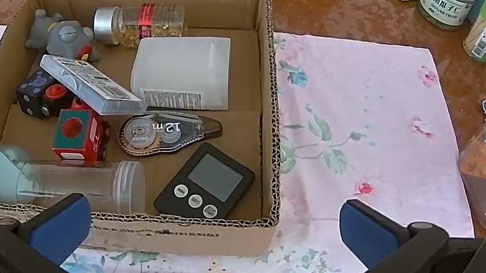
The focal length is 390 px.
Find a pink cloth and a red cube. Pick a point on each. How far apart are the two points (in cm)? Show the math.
Pink cloth: pixel (360, 92), depth ≈ 38.4 cm
Red cube: pixel (76, 136), depth ≈ 27.5 cm
Offset in the image plane ≈ 25.6 cm
Depth offset = 38.4 - 27.5 = 10.9 cm
Total distance = √(offset in the image plane² + depth offset²) = √(25.6² + 10.9²) = 27.8 cm
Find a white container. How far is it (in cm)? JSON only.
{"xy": [183, 71], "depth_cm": 32.2}
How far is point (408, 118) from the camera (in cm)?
36.6
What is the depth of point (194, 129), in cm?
32.0
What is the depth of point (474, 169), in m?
0.31
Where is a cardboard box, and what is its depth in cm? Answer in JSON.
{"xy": [266, 87], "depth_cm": 31.4}
